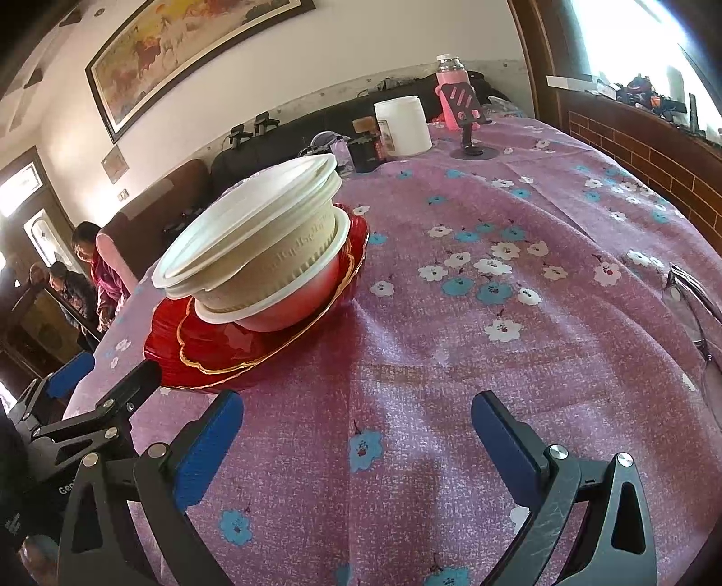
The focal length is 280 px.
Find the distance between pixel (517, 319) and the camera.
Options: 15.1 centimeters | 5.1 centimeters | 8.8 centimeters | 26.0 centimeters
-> 15.1 centimeters
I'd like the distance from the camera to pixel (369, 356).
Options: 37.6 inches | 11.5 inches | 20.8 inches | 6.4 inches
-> 6.4 inches
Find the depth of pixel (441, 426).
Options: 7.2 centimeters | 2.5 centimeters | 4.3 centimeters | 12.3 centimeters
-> 12.3 centimeters
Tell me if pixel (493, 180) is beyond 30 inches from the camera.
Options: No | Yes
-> No
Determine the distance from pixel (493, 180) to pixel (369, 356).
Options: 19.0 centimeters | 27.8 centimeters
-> 27.8 centimeters
